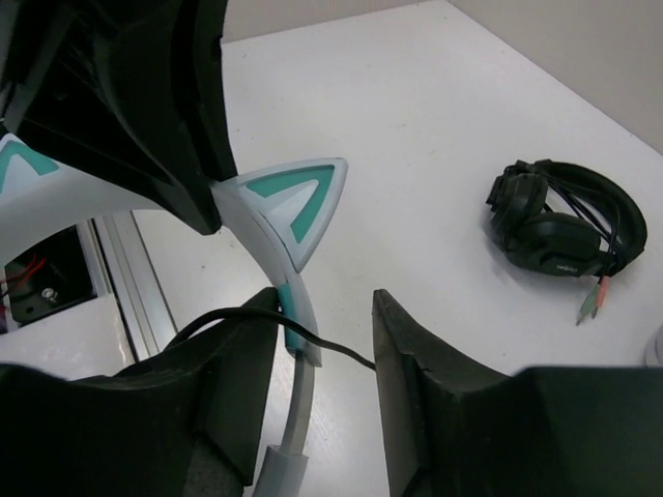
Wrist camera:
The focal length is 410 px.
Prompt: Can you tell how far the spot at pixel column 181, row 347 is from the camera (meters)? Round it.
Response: 0.09

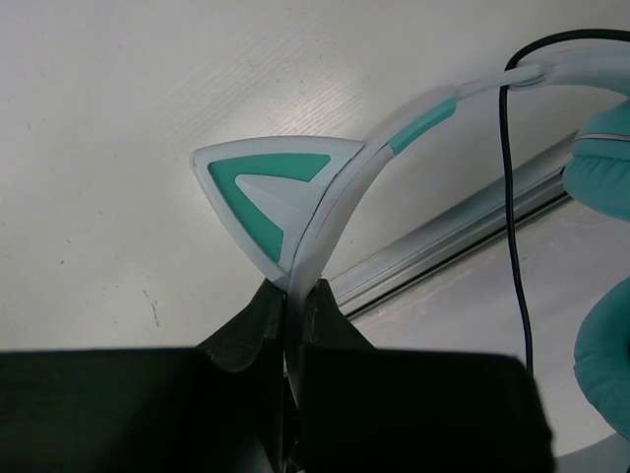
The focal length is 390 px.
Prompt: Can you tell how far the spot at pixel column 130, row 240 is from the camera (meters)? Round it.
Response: 0.37

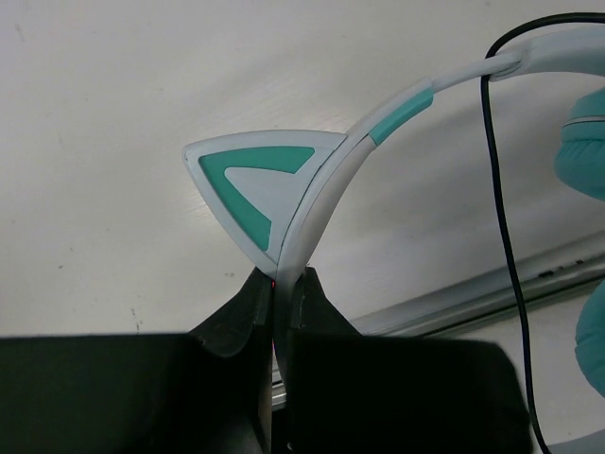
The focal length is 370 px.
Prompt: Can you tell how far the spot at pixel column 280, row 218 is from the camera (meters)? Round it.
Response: 0.12

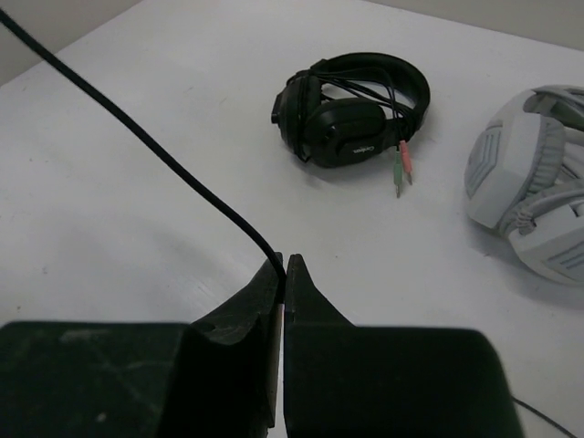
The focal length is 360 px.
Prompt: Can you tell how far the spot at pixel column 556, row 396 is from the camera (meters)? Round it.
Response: 0.26

